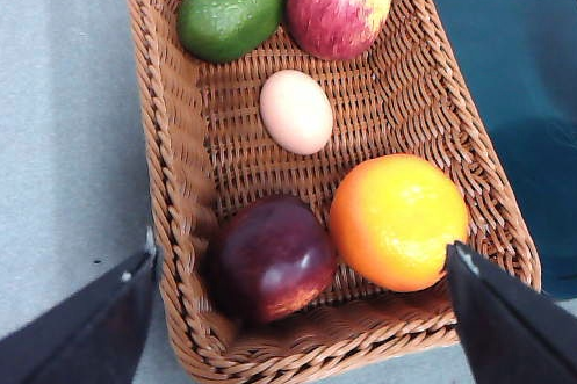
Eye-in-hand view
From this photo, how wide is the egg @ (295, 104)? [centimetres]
About 4.3 cm.
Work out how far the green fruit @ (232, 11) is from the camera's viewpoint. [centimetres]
About 33.6 cm.
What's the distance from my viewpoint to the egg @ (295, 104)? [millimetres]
About 326 mm.
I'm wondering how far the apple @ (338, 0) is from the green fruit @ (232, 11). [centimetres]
About 6.7 cm.
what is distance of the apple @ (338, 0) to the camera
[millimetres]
About 334 mm.
